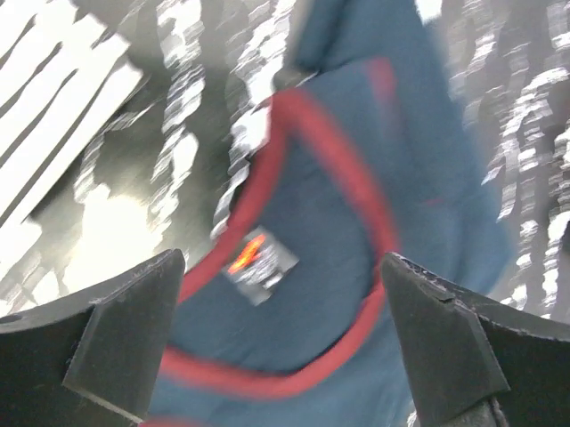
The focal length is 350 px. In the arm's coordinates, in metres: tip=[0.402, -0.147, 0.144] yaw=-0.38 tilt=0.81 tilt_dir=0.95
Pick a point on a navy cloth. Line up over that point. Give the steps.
Navy cloth: pixel (412, 142)
Spot straight below the gripper: (247, 229)
Error right in the picture ≈ 0.145 m
Error up in the picture ≈ 0.071 m
Picture right, in the arm's axes = (cos(yaw), sin(yaw)) = (cos(-0.38), sin(-0.38)) = (0.929, -0.371)
Picture up, in the arm's axes = (-sin(yaw), cos(yaw)) = (0.371, 0.929)
Move = error right * picture right + error up * picture up = 0.145 * (0.929, -0.371) + 0.071 * (0.371, 0.929) = (0.161, 0.012) m
Target = tip + move = (0.402, -0.147) + (0.161, 0.012) = (0.563, -0.135) m
Distance to move = sqrt(0.161^2 + 0.012^2) = 0.161 m
Already lined up (within 0.02 m)? 0.161 >= 0.02, so no
